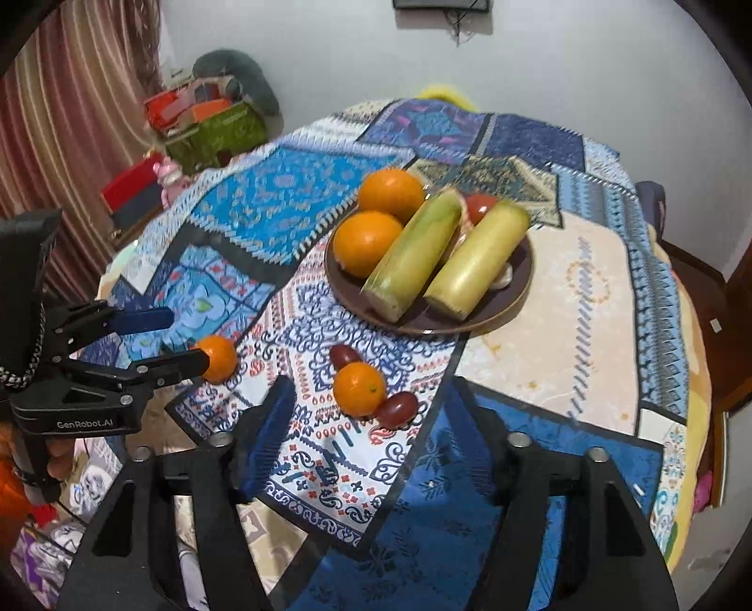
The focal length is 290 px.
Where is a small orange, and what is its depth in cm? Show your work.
Location: (358, 382)
Endpoints: (346, 365), (372, 413)
Apparent size = √((372 - 346)² + (413 - 365)²) = 55 px
Physical size ≈ 3.3 cm
Depth = focal length · physical size / apparent size = 290 · 3.3 / 55 = 17.4 cm
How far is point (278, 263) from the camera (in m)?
0.288
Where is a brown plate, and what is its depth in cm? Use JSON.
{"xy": [499, 306], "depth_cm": 20.3}
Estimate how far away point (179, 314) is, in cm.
24.5
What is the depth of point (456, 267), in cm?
19.5
